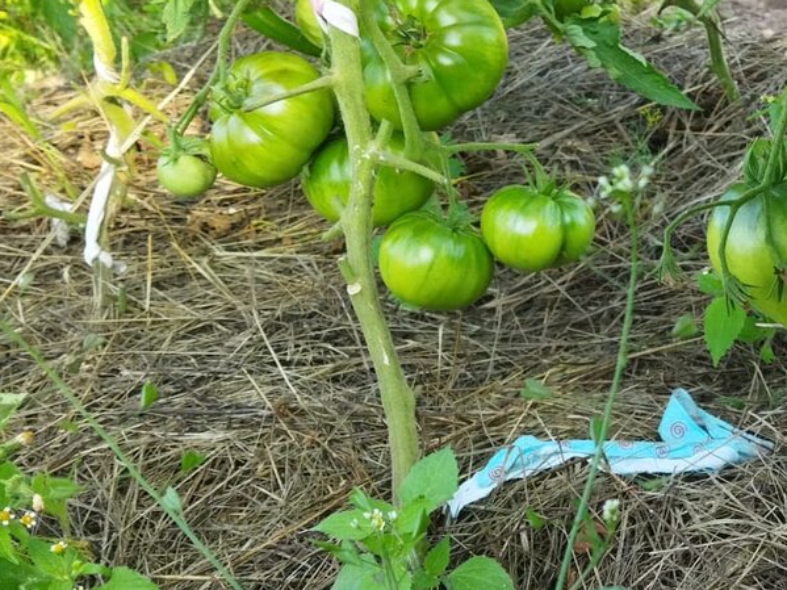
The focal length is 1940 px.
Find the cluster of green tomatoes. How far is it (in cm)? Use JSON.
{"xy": [436, 90], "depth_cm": 110.0}
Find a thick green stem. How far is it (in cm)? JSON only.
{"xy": [343, 45], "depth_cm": 99.7}
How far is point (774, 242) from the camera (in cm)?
83.6
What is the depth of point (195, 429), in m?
1.174
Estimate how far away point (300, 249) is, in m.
1.378
